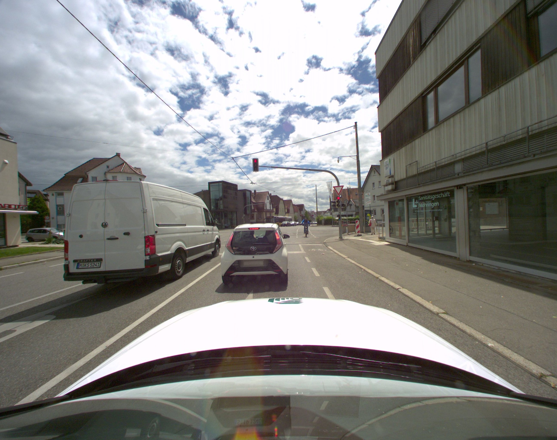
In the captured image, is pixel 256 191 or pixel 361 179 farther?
pixel 256 191

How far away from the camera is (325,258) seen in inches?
325

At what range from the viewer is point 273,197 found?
3135 inches

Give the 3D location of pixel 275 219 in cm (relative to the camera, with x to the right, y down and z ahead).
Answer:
(-175, 25, 5414)

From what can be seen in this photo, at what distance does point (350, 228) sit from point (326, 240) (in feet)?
26.7

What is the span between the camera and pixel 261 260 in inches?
190

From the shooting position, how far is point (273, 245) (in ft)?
16.4

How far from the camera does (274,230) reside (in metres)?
5.21

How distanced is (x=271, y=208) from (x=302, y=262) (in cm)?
6176

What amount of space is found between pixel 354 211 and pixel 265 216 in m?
25.8

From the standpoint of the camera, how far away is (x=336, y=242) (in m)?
13.3

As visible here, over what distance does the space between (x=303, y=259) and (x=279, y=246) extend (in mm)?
3036

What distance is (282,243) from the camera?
509 cm

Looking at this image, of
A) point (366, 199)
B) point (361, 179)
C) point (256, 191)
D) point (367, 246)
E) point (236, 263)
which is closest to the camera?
point (236, 263)

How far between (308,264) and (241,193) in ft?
148

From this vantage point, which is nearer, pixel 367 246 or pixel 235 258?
pixel 235 258

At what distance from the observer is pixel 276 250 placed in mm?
5039

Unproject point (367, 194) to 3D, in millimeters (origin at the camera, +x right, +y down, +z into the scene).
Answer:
(19744, -5630, 48140)

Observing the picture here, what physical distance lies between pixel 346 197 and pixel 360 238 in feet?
224

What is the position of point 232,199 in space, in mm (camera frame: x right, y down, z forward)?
(-10912, -4246, 45849)

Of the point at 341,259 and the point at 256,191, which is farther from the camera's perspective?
the point at 256,191

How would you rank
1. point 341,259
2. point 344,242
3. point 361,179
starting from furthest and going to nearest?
point 361,179 > point 344,242 > point 341,259

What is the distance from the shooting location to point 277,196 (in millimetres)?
79639
